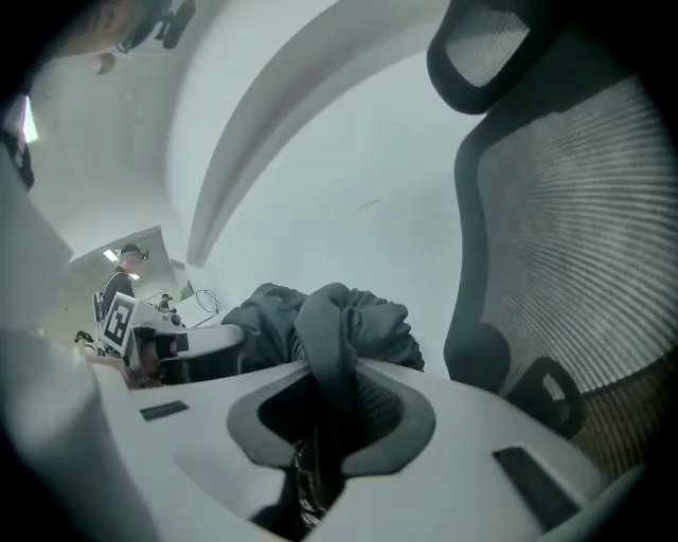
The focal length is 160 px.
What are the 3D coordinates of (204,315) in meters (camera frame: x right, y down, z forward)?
(-1.111, 0.351, 1.074)

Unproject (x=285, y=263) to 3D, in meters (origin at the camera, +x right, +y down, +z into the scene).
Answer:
(-0.239, -0.047, 0.687)

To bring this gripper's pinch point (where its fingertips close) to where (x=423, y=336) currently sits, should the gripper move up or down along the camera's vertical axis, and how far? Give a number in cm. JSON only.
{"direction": "down", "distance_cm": 15.3}

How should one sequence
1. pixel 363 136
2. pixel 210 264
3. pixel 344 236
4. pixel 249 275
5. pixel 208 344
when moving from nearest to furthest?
pixel 208 344, pixel 363 136, pixel 344 236, pixel 249 275, pixel 210 264

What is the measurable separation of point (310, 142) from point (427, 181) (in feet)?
1.204

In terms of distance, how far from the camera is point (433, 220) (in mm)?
348

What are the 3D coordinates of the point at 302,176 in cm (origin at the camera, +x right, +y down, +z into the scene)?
(-12.3, -32.6, 47.9)

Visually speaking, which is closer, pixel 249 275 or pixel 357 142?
pixel 357 142

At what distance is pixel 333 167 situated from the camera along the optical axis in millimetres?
419

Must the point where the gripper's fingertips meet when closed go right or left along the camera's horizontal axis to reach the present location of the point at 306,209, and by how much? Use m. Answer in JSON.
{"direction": "left", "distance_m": 0.105}

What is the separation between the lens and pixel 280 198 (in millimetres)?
563

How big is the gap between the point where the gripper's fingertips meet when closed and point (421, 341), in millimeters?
504

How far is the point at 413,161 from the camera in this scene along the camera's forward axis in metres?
0.316

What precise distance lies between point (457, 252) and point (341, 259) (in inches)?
13.39

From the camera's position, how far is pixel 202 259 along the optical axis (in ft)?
4.589

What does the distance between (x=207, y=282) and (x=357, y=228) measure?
78.79 inches

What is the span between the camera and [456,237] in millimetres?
334

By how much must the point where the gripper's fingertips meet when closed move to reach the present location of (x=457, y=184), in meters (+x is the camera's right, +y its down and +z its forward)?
(0.237, -0.227, 0.140)

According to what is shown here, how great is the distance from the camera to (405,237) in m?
0.400

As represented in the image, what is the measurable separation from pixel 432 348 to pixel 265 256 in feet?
2.668

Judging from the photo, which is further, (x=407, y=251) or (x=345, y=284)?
(x=345, y=284)

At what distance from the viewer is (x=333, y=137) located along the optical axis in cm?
37.8

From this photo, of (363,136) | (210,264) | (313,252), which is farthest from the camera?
(210,264)

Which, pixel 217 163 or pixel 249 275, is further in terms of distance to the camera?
pixel 249 275

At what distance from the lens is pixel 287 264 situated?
26.85 inches

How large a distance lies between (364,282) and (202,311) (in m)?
1.363

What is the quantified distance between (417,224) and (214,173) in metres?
0.878
